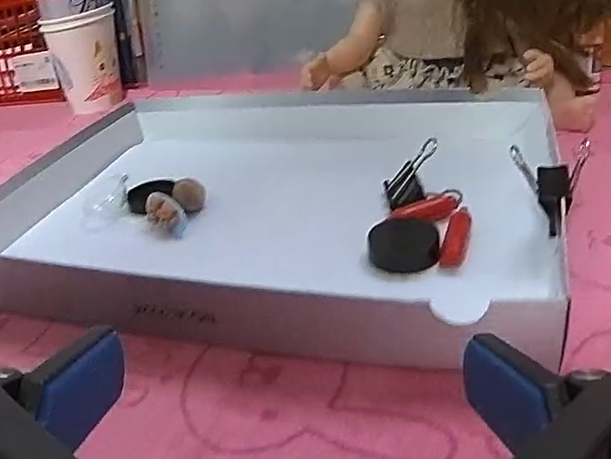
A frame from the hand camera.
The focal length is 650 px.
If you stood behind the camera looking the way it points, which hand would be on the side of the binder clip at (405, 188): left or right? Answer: right
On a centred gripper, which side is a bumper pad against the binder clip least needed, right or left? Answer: left
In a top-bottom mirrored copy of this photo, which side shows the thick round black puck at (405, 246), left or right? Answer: right
